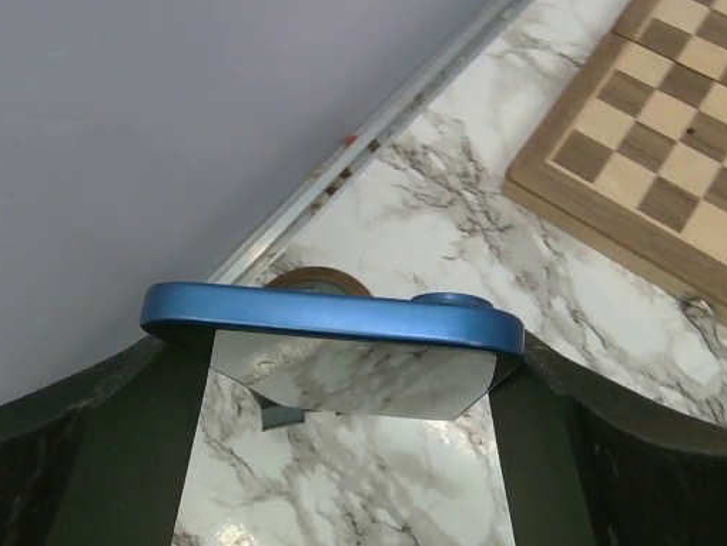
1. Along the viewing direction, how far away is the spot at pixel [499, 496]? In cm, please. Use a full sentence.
Measured from the camera, the spot at pixel [499, 496] is 33 cm away.
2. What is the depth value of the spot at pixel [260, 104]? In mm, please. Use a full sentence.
From the lens, the spot at pixel [260, 104] is about 341 mm away.
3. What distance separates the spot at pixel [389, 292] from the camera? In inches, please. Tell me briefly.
The spot at pixel [389, 292] sits 15 in from the camera.
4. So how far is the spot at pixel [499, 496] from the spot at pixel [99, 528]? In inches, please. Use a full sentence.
The straight-line distance between the spot at pixel [499, 496] and the spot at pixel [99, 528] is 11 in.
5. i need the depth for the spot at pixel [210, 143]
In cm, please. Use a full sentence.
From where the picture was taken, the spot at pixel [210, 143] is about 33 cm away.
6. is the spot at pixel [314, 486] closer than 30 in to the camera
Yes.
